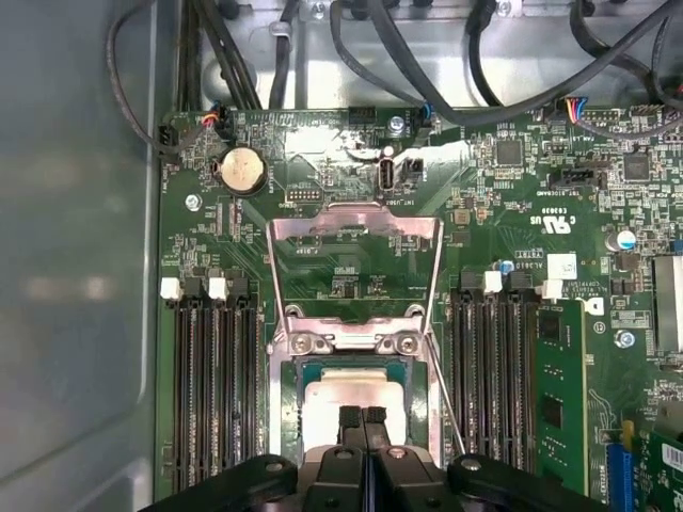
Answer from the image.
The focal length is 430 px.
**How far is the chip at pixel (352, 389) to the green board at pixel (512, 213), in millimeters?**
106

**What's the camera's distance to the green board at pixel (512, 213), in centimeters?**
19.3

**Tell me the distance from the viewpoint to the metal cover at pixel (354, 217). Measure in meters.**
0.190

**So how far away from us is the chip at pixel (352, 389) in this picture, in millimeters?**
177

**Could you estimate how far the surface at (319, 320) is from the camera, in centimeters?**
18.9

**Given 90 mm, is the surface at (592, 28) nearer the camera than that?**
No

